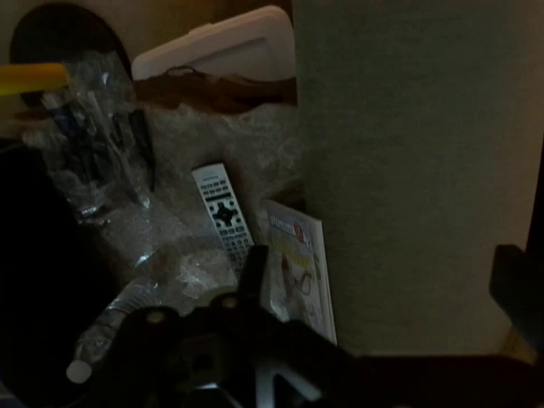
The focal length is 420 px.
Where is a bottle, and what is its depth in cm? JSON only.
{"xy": [140, 296], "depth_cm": 66.9}
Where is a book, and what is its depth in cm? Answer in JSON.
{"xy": [301, 302], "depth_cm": 58.1}
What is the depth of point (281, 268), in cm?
62.1
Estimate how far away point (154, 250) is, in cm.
69.0
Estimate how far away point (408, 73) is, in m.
0.40
